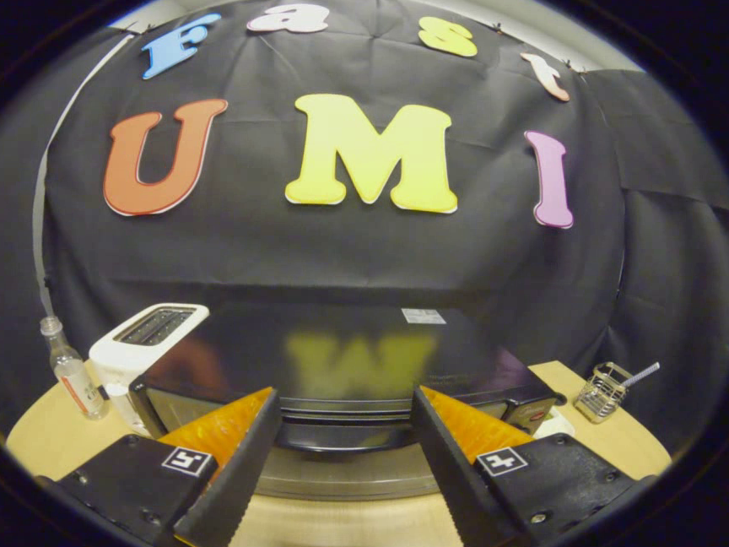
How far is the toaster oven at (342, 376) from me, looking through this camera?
18.7 centimetres.

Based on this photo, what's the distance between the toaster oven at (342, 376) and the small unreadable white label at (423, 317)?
16.4 centimetres.

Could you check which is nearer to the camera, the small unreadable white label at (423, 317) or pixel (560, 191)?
The small unreadable white label at (423, 317).

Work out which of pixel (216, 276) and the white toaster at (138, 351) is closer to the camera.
The white toaster at (138, 351).

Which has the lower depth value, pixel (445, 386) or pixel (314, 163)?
Pixel (445, 386).

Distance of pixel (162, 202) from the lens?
42.4 centimetres.

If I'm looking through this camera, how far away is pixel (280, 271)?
49.4 centimetres.

